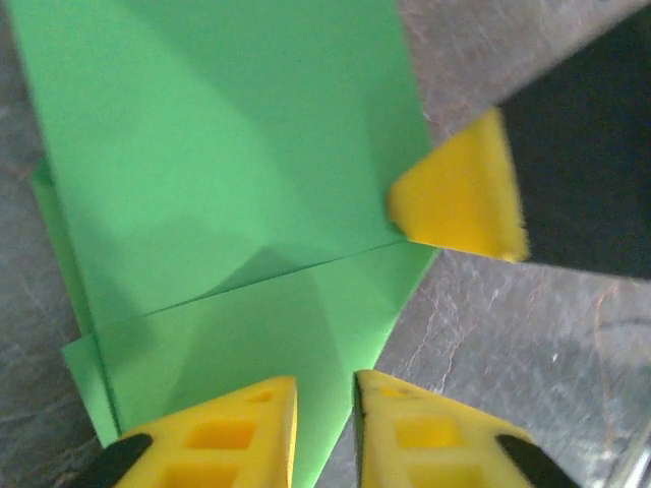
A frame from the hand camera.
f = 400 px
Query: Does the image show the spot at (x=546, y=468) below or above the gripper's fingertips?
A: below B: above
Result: A: below
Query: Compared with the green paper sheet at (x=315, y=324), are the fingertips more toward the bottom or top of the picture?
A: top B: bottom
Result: B: bottom
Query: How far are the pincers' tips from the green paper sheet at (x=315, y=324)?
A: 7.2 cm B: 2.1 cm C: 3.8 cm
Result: B: 2.1 cm
